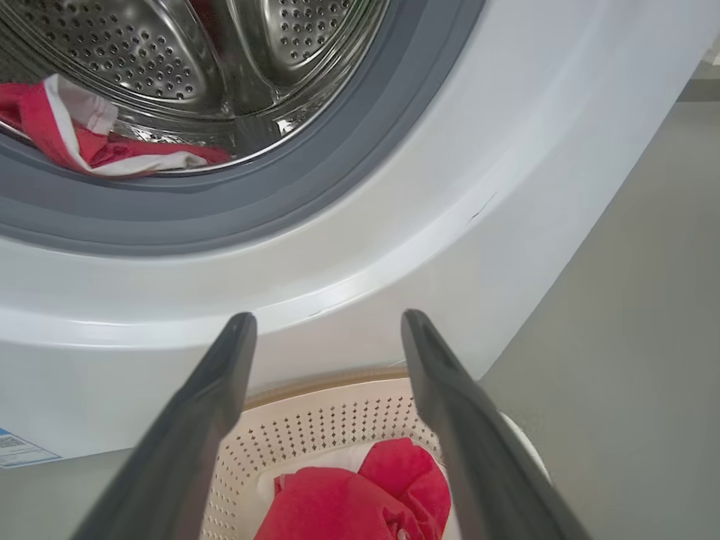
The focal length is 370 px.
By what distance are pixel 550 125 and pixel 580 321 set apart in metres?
0.491

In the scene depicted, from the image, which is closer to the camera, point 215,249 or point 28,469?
point 215,249

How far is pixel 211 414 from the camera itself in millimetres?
70

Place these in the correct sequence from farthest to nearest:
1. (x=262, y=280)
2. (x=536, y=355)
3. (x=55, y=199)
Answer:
(x=536, y=355)
(x=262, y=280)
(x=55, y=199)

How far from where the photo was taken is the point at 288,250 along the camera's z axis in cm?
25.6

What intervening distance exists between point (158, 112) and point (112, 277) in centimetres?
37.1

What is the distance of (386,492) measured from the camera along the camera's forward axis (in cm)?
37.3

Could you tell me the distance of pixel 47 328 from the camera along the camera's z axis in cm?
23.2

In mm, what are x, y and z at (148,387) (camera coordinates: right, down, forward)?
(-188, 105, 303)

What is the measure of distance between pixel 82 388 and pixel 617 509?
1.921 ft

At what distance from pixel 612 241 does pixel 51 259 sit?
884 millimetres

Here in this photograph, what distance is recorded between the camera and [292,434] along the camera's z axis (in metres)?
0.387

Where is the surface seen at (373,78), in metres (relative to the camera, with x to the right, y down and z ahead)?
(0.007, -0.103, 0.201)

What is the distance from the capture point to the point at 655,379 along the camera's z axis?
1.788 ft

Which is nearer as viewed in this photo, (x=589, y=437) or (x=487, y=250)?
(x=487, y=250)

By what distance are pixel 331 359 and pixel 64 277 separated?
22.2cm

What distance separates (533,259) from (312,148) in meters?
0.200

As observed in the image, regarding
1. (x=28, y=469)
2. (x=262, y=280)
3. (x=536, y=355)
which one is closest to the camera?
(x=262, y=280)

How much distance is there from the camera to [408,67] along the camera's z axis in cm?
18.5

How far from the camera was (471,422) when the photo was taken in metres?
0.069

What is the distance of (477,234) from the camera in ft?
0.865

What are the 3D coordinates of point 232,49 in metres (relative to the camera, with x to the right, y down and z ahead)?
(-0.166, -0.291, 0.471)

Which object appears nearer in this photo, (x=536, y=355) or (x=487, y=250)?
(x=487, y=250)
